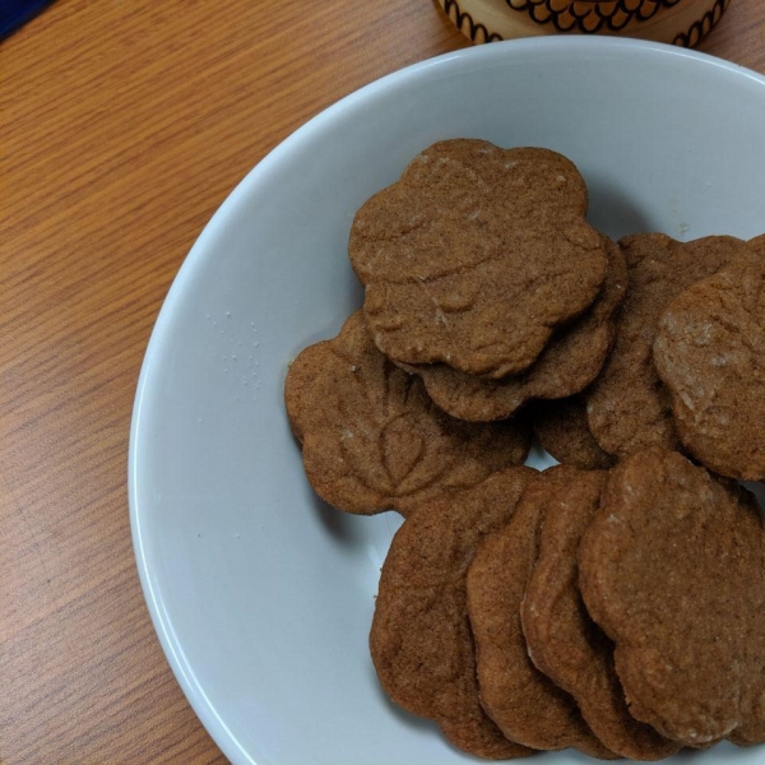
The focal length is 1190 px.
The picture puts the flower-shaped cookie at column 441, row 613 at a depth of 29.4 cm.
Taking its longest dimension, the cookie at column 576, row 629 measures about 6.0 cm.
